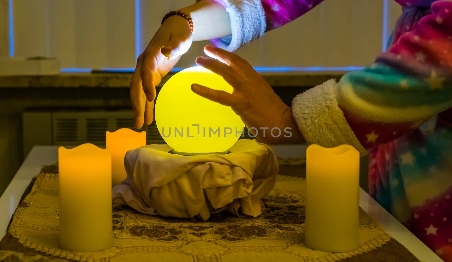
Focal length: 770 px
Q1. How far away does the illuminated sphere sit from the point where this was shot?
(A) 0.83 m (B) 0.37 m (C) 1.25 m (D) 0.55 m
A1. C

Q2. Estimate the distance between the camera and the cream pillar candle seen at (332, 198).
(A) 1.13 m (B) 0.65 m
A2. A

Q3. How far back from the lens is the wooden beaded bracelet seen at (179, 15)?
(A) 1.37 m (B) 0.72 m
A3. A

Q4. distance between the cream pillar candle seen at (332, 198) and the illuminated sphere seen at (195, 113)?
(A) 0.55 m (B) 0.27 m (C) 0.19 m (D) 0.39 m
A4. B

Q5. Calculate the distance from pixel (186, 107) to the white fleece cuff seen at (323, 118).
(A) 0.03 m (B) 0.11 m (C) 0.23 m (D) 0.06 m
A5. C

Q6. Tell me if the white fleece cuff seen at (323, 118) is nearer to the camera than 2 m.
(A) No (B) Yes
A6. B

